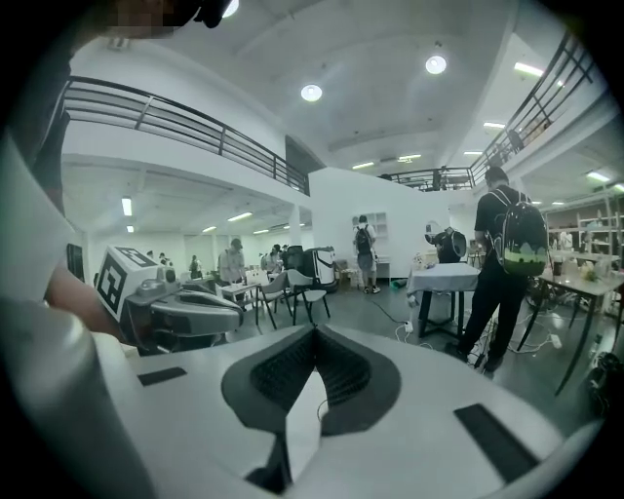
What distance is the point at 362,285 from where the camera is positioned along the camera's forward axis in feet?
13.755

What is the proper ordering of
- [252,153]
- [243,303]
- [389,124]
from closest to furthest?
[243,303]
[252,153]
[389,124]

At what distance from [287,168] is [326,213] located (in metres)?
2.171

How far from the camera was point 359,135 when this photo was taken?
6.208 metres

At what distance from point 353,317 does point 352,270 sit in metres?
1.962

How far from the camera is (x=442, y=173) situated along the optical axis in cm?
491.4

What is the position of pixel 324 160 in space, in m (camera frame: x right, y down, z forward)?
(0.608, -4.821, 7.236)

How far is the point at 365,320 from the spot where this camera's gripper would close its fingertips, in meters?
2.675

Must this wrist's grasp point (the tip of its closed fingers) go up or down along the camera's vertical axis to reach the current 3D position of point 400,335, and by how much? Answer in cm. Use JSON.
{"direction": "down", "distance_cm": 114.0}

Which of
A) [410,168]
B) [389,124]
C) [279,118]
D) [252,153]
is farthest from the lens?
[410,168]

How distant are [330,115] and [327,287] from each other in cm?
676.0

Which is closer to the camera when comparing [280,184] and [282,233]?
[280,184]

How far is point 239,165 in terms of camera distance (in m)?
3.028

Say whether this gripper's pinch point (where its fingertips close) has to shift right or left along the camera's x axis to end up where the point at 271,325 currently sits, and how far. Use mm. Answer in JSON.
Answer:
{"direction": "left", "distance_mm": 773}

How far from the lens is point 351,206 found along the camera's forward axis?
15.335 ft

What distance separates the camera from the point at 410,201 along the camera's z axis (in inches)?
157.73

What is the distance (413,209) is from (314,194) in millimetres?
3427

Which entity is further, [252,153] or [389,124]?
[389,124]

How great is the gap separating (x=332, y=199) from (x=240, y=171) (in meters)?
3.074

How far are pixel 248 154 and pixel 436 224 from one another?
5826mm

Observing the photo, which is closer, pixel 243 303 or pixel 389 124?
pixel 243 303

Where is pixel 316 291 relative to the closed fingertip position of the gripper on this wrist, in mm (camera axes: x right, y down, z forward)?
(69, 707, 2459)

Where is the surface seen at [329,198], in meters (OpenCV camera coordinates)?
(0.569, -1.804, 5.014)

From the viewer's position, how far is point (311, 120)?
4999 millimetres

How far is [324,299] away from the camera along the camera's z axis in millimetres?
2592

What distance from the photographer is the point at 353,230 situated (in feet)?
15.253

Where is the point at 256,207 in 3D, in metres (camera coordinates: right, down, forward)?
(-2.060, -1.558, 5.113)
